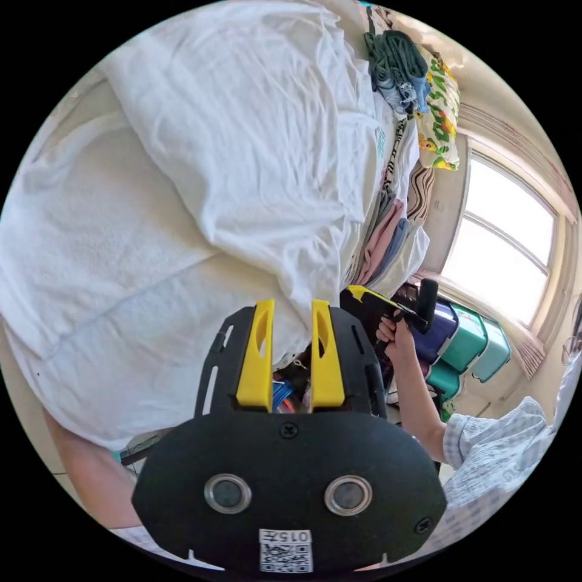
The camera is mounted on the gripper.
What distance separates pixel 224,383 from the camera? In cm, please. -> roughly 6.5 cm
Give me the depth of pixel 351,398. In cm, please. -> roughly 6.0 cm
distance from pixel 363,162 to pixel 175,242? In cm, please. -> roughly 37.8 cm
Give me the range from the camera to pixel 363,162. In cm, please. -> roughly 27.3 cm
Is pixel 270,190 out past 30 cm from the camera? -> no
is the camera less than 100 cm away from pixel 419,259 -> yes
